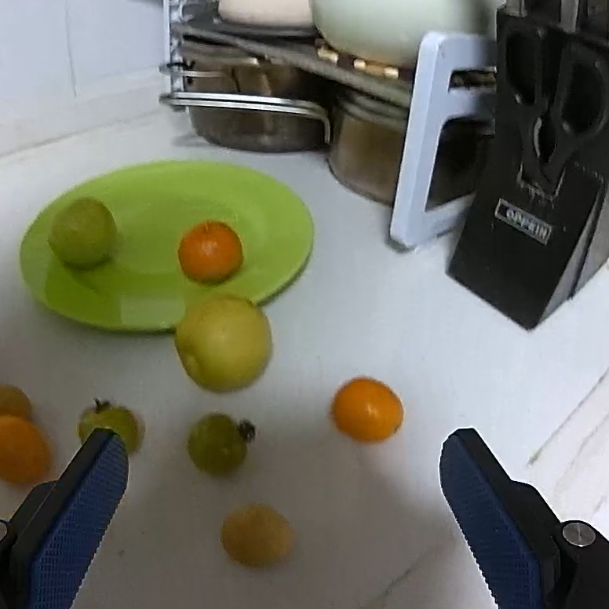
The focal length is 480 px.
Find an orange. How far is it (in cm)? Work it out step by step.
Pixel: (366, 409)
Endpoints: (342, 386), (391, 435)
Size in the image = √((391 − 342)² + (435 − 386)²) = 69 px
Actual size ≈ 3.5 cm
Distance = focal length × actual size / size in the image = 480 × 3.5 / 69 = 24.3 cm
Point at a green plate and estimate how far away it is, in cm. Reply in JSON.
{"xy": [140, 292], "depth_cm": 31.4}
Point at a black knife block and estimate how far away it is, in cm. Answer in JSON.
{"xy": [575, 104], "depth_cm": 21.0}
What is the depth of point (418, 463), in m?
0.231
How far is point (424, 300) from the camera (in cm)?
33.0
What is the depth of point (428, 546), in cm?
19.5
